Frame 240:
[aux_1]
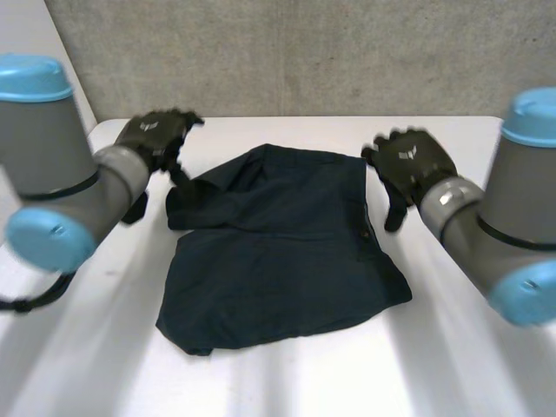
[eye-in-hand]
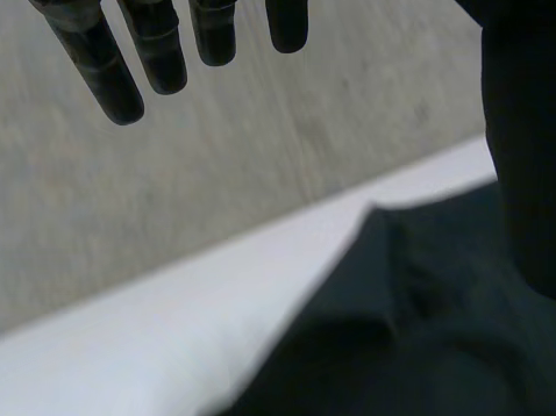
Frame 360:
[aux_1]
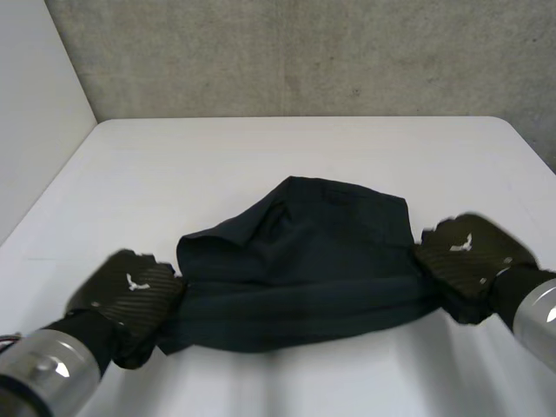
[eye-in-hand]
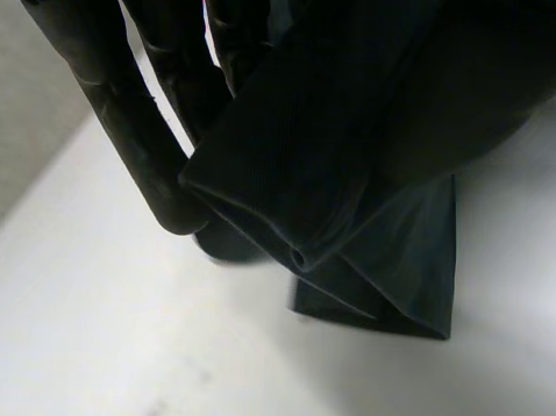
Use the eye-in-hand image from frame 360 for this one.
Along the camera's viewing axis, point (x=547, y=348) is 19.4 cm out.
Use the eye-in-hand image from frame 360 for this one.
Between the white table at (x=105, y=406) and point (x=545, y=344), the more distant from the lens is the white table at (x=105, y=406).
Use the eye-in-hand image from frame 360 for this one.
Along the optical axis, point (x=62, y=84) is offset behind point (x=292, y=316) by 46.5 cm.
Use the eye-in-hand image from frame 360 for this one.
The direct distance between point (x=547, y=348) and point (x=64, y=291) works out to 45.0 cm.
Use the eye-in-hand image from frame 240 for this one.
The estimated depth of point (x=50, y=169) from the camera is 56.5 cm.
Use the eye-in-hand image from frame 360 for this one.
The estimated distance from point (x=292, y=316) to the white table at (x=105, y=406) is 17.2 cm.
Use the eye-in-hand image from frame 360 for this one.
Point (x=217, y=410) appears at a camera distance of 27.5 cm.
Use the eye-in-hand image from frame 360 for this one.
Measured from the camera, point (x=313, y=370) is 25.0 cm away.
